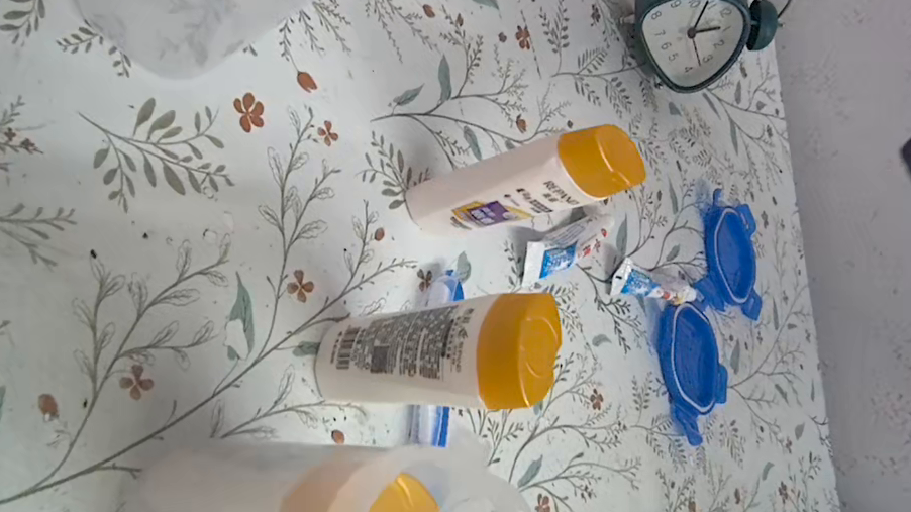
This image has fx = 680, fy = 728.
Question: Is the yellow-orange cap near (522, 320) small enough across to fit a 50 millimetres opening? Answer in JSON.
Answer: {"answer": true}

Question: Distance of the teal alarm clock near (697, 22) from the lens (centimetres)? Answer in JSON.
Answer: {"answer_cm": 51.4}

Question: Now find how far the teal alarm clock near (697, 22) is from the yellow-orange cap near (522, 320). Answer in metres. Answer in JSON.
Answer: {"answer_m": 0.390}

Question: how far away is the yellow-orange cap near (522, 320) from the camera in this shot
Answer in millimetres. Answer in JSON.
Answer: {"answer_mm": 231}

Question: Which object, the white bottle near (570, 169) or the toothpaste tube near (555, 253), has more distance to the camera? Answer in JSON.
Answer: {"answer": "toothpaste tube"}

